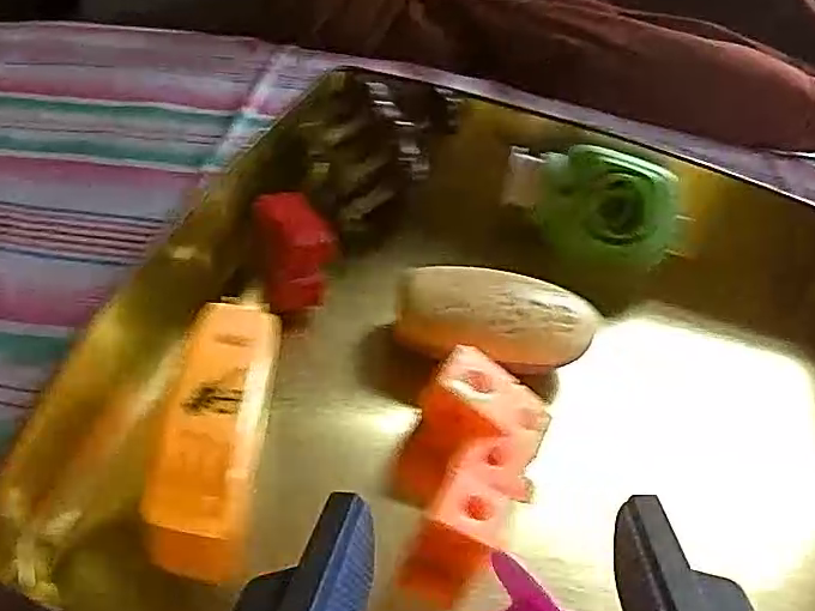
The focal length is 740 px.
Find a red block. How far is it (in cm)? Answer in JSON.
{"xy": [293, 246], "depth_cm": 24.0}
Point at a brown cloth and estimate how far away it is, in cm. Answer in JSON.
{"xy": [579, 17], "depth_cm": 47.6}
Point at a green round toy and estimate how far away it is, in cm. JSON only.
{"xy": [610, 198], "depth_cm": 31.2}
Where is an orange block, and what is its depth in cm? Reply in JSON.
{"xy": [213, 427], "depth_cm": 17.2}
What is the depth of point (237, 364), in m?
0.190
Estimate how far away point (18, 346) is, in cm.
22.6
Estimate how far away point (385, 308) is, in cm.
28.1
